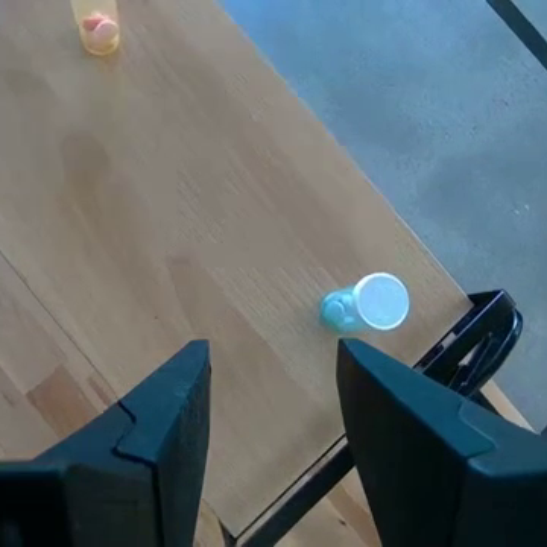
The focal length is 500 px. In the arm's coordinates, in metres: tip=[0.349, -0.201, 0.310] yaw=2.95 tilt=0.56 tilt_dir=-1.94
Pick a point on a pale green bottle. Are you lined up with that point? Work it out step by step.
Pale green bottle: pixel (365, 304)
Where the gripper would land: (220, 366)
Offset right in the picture ≈ 0.062 m
Offset up in the picture ≈ 0.028 m
Picture right, in the arm's axes = (cos(yaw), sin(yaw)) = (cos(2.95), sin(2.95)) = (-0.982, 0.190)
Picture up, in the arm's axes = (-sin(yaw), cos(yaw)) = (-0.190, -0.982)
Move = offset right × picture right + offset up × picture up = 0.062 × (-0.982, 0.190) + 0.028 × (-0.190, -0.982) = (-0.066, -0.016) m
Target = tip + move = (0.349, -0.201) + (-0.066, -0.016) = (0.283, -0.217) m
Length of the move = √((-0.066)² + (-0.016)²) = 0.068 m
Lined up (within 0.02 m)? 0.068 ≥ 0.02, so no
